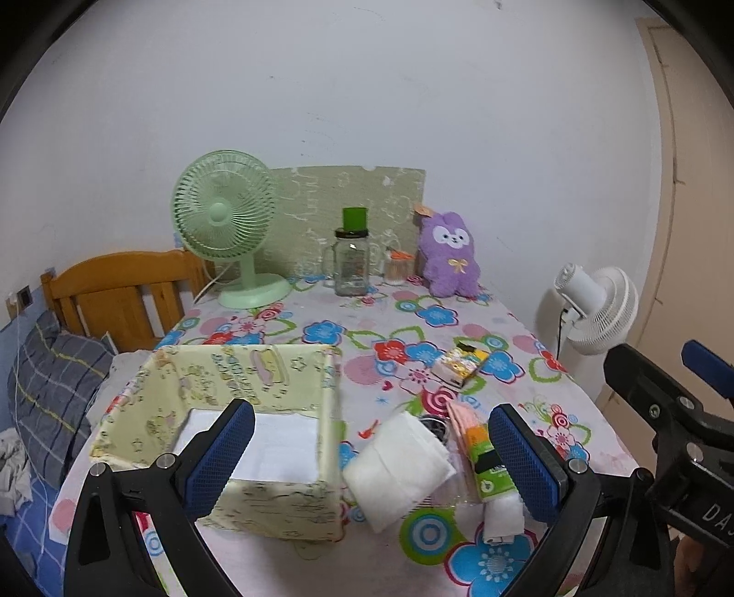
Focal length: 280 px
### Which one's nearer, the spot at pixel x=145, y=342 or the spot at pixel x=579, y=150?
The spot at pixel x=579, y=150

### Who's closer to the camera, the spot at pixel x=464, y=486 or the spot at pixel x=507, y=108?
The spot at pixel x=464, y=486

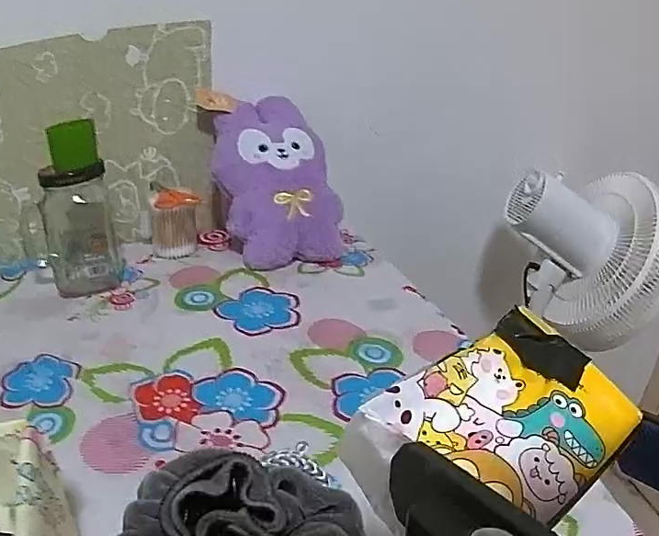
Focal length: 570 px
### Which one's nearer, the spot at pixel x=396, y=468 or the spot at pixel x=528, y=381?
The spot at pixel x=396, y=468

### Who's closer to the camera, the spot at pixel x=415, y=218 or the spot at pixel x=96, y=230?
The spot at pixel x=96, y=230

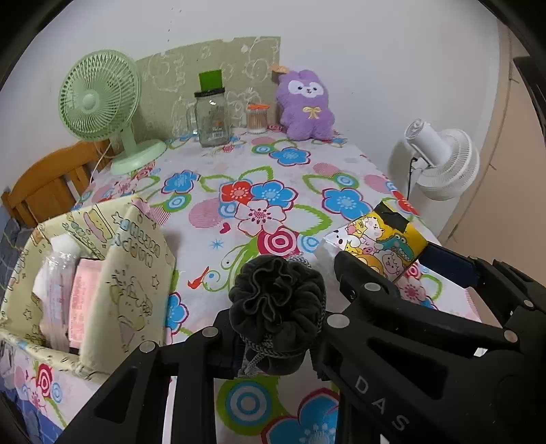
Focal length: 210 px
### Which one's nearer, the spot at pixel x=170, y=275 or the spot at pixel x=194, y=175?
The spot at pixel x=170, y=275

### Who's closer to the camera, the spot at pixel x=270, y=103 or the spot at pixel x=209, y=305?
The spot at pixel x=209, y=305

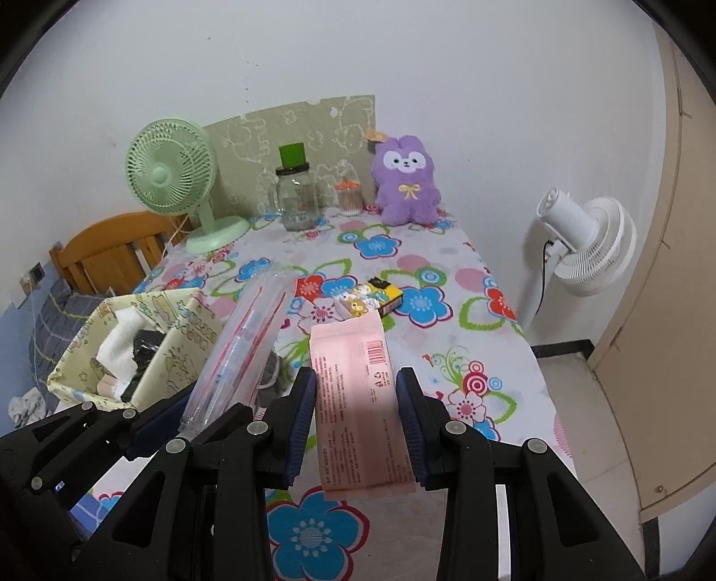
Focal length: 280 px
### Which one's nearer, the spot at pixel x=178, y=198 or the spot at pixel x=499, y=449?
The spot at pixel x=499, y=449

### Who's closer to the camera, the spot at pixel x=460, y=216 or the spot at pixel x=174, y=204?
The spot at pixel x=174, y=204

